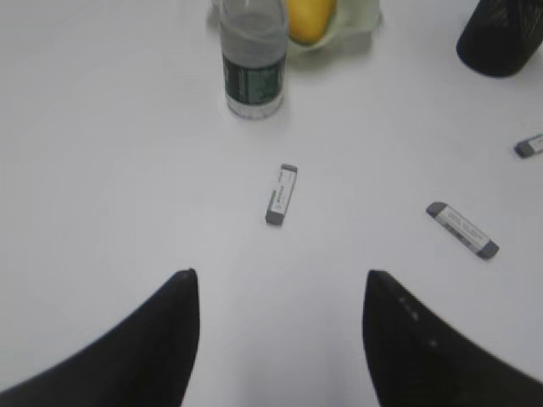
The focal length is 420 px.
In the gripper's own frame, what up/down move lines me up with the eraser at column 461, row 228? Down 8.9 centimeters.
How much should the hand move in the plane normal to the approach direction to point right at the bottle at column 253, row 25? Left 1.9 centimeters, up 7.5 centimeters.
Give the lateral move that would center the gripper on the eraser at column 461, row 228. Right 16.0 centimeters.
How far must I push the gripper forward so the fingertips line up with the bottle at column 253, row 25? 26.1 centimeters.
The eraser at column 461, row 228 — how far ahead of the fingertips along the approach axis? 22.7 centimeters.
